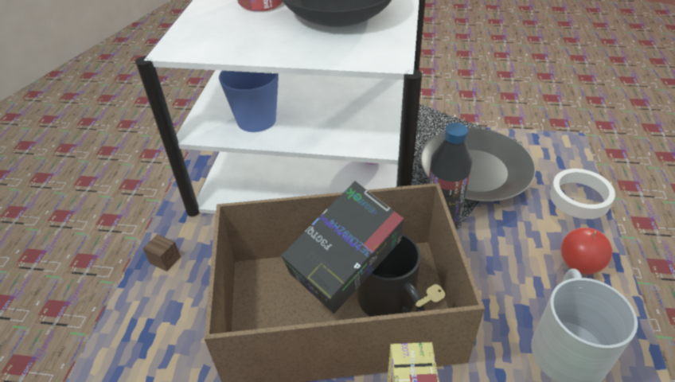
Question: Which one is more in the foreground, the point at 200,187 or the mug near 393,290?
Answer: the mug near 393,290

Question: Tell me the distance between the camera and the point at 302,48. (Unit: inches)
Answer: 25.8 inches

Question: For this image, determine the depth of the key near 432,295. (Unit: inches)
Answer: 24.1 inches

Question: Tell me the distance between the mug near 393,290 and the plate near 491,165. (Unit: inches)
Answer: 14.6 inches

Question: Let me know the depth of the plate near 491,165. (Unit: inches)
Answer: 35.1 inches

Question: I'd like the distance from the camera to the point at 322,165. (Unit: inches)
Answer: 35.3 inches

